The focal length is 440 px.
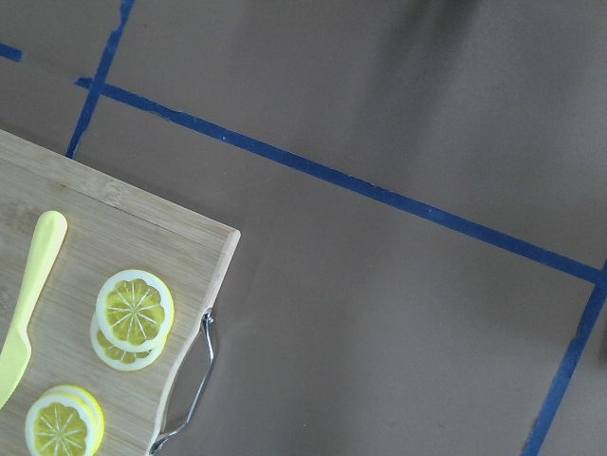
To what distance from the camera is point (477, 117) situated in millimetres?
309

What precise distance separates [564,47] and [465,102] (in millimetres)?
76

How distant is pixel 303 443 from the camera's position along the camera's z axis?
1.063 feet

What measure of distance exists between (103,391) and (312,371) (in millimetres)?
155

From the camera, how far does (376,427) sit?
0.317 metres

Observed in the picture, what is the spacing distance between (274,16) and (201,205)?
0.152 m

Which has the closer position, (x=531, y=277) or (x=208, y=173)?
(x=531, y=277)

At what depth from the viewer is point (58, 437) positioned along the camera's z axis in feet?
1.057

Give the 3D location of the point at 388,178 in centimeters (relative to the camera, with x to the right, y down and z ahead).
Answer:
(6.0, -3.5, 31.7)

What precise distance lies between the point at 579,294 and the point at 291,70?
25.8 cm

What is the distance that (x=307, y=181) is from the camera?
32.4 centimetres

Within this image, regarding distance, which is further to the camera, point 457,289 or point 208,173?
point 208,173

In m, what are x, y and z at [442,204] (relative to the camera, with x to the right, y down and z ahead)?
(0.098, -0.016, 0.312)

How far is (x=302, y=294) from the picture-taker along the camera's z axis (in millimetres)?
324

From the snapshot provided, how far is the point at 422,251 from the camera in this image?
1.029 ft

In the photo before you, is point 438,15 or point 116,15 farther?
point 116,15

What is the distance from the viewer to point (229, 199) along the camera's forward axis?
33.2 centimetres

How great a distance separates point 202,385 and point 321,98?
231mm

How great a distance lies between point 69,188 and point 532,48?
0.350m

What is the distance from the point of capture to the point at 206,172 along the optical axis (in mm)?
334

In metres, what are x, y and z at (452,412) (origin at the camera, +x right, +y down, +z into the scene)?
(0.105, 0.132, 0.310)
